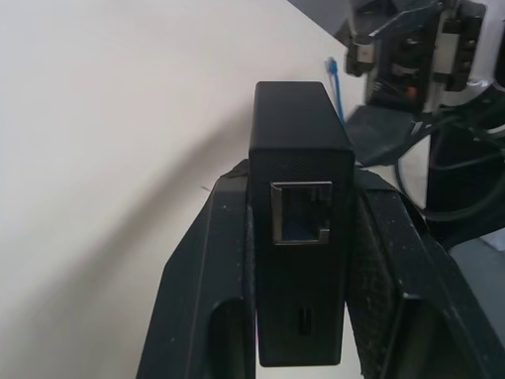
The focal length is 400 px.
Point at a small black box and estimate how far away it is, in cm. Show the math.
Pixel: (301, 153)
Edges: (254, 224), (352, 224)
Size in the image = 352 − 254 = 98 px
Real size ≈ 1.8 cm
Distance = focal length × real size / size in the image = 400 × 1.8 / 98 = 7.3 cm
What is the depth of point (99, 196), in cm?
19.7
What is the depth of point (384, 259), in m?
0.06
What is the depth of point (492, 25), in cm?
16.6
